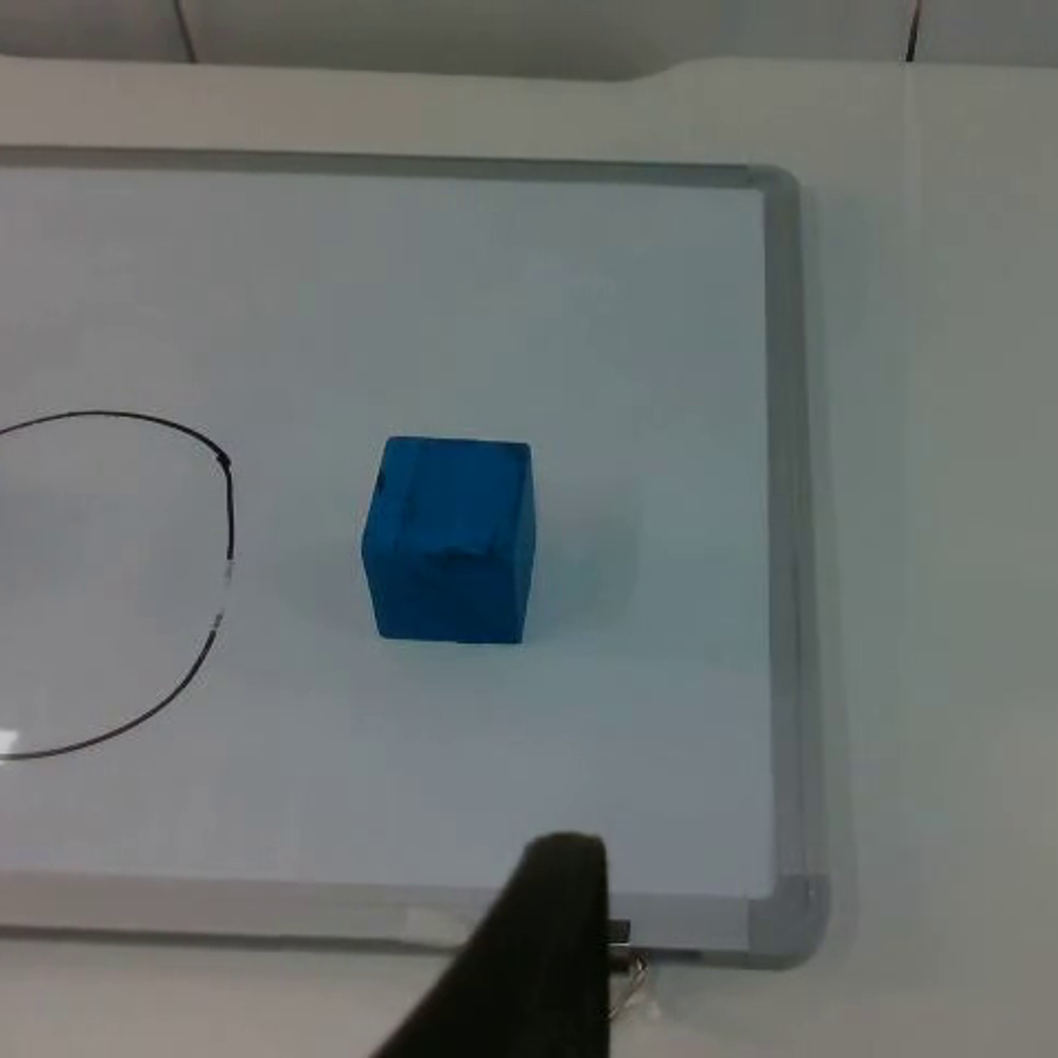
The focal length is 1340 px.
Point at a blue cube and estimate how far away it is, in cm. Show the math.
Pixel: (450, 536)
Edge pixels: (444, 639), (453, 439)
Size in pixels = √((453 - 444)² + (639 - 439)²) = 200 px
True size ≈ 6.8 cm
Distance = focal length × true size / size in pixels = 1340 × 6.8 / 200 = 45.6 cm
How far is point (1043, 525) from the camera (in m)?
0.505
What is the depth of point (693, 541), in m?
0.494
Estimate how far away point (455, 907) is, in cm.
40.3
